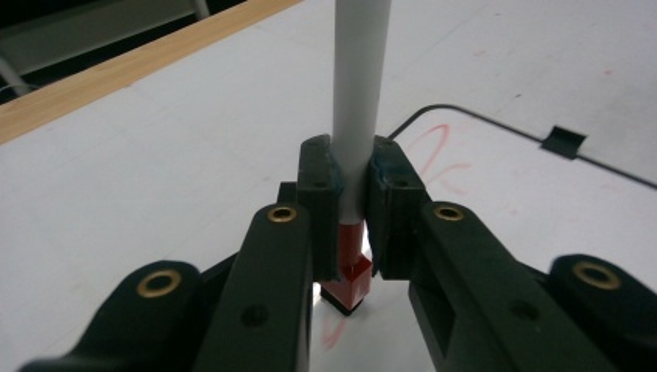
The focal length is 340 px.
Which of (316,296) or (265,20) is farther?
(265,20)

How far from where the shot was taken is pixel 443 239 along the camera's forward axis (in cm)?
6.6

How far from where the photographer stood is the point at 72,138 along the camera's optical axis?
20.8cm

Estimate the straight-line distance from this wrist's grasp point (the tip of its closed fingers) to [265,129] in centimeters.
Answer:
10.9

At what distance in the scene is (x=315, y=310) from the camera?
12.5 centimetres

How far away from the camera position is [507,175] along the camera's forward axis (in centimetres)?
16.2

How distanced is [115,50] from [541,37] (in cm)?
162.2

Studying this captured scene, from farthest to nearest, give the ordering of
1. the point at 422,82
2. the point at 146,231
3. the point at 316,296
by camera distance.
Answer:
the point at 422,82, the point at 146,231, the point at 316,296

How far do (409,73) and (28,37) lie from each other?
1.487 meters

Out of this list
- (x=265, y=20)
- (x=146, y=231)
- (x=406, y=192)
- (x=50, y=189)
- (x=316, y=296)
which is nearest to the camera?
(x=406, y=192)

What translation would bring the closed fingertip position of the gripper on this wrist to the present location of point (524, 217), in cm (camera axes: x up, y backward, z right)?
(-1.8, -3.9, 8.1)

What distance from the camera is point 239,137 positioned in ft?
0.655

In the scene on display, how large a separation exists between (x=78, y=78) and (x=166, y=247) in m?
0.241

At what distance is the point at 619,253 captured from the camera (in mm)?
132

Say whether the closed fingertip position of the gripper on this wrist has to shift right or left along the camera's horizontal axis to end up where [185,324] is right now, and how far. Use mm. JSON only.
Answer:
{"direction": "left", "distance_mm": 28}

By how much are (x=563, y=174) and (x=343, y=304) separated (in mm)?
127

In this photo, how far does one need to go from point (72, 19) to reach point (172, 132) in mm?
1455

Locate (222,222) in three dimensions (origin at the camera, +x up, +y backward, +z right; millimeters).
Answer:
(-17, -159, -50)

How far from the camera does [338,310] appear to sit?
124 mm

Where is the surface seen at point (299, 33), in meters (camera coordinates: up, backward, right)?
(0.132, -0.288, -0.025)

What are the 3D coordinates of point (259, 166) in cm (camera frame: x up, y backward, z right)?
(1.1, -18.2, -3.7)

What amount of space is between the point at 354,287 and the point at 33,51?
5.167 feet

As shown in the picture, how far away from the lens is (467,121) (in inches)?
7.54

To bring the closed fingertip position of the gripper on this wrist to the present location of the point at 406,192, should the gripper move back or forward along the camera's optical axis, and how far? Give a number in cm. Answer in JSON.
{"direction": "back", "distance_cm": 2.9}

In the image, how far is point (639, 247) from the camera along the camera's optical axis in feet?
0.439

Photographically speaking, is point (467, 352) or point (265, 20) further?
point (265, 20)

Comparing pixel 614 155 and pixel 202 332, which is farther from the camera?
pixel 614 155
